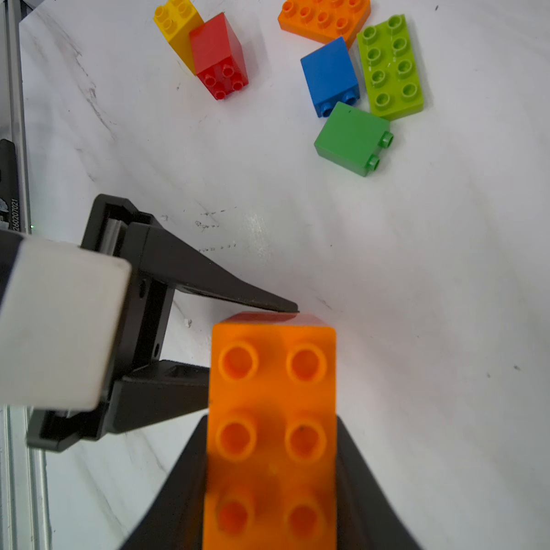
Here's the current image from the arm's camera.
Sliding a ruler held flat across the picture from its bottom edge upward, which of the orange lego brick seen at [271, 482] or the blue brick seen at [332, 81] does the ruler reach first? the orange lego brick
When painting this scene from back to front, would the blue brick seen at [332, 81] be painted before the orange lego brick seen at [271, 482]? yes
Treating the image as a 2D array with row 0 at the bottom, is the blue brick seen at [332, 81] in a lower-numbered row than the orange lego brick seen at [271, 482]? no
